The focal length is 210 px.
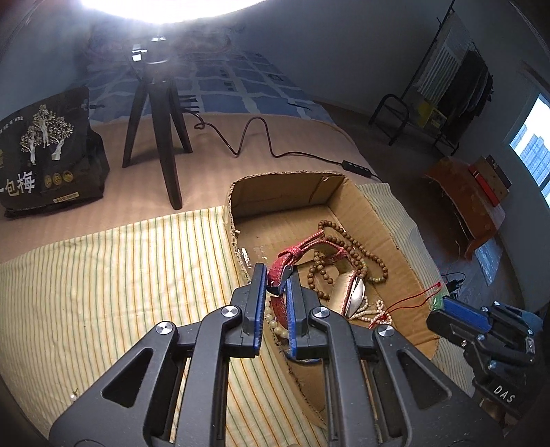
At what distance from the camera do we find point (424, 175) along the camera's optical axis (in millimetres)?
1335

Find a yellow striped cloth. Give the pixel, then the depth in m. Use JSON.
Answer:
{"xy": [113, 275], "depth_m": 0.169}

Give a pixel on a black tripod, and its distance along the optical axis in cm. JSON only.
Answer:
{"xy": [163, 127], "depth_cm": 19.5}

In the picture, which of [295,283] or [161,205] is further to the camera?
[161,205]

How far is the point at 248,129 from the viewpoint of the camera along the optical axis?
397mm

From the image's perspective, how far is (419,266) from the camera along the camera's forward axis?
0.990 feet

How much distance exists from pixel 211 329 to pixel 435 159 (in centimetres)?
276.9

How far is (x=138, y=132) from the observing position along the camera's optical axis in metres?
0.31

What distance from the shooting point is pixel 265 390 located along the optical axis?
149 mm

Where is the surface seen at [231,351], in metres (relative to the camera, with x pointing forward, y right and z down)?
(0.065, -0.016, 0.048)

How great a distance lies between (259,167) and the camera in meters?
0.33

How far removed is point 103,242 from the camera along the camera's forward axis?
182 millimetres

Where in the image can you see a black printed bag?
[45, 151]

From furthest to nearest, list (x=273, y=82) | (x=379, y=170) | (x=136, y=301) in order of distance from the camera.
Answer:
(x=379, y=170), (x=273, y=82), (x=136, y=301)

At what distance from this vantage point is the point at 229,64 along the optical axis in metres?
0.73

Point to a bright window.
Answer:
(533,148)

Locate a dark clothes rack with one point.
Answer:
(457, 86)

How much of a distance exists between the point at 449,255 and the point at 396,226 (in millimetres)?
1007

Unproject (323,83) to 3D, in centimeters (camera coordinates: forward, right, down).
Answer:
(140.8, 38.6, -107.2)

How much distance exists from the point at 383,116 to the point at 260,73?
4.981ft

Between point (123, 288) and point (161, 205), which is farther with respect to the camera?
point (161, 205)

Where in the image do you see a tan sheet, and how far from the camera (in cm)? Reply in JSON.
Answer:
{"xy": [303, 144], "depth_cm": 41.7}

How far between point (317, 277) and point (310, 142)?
0.30 metres
